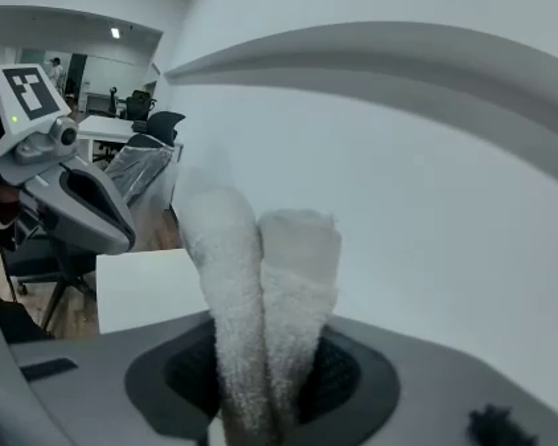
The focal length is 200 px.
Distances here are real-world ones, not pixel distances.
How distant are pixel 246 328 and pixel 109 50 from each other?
226.26 inches

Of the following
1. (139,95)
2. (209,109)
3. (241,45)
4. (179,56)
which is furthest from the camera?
(139,95)

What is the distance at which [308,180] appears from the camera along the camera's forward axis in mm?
673

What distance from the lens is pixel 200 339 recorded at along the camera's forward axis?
7.0cm

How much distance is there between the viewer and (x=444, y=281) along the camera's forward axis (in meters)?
0.392

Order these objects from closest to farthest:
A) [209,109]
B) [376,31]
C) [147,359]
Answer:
[147,359] < [376,31] < [209,109]

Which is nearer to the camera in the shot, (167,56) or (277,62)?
(277,62)

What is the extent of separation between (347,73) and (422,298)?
0.678 metres

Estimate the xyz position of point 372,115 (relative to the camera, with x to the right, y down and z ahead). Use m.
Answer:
(0.266, -0.294, 0.489)

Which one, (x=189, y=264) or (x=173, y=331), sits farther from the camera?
(x=189, y=264)

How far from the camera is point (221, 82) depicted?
110.7cm

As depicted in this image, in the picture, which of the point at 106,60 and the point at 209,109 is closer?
the point at 209,109

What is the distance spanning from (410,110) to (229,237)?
22.27 inches

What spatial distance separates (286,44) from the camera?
0.583 meters

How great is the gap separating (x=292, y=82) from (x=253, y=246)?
2.729 feet

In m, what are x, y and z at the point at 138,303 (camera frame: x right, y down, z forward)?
(-0.269, 0.163, 0.326)

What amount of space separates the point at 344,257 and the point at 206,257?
0.565 meters

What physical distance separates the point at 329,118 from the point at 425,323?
646 mm

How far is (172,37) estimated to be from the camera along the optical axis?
1796 mm

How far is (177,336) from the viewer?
6.8cm

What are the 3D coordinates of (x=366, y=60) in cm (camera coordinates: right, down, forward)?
(27.6, -48.3, 46.9)

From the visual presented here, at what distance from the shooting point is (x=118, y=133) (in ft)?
3.800

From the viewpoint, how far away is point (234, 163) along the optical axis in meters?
1.006
